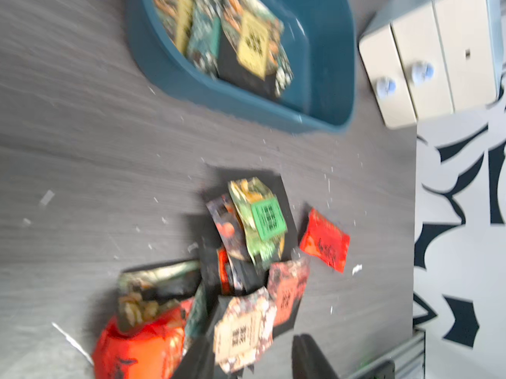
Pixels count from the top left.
The red sachet at (324, 242) — how far ahead of the fingertips along the approach axis?
(a) 45.2 centimetres
(b) 22.8 centimetres
b
How far across, left or right, is the red sachet at (324, 242) from the jaws?
(a) right 10.7 centimetres
(b) left 10.7 centimetres
a
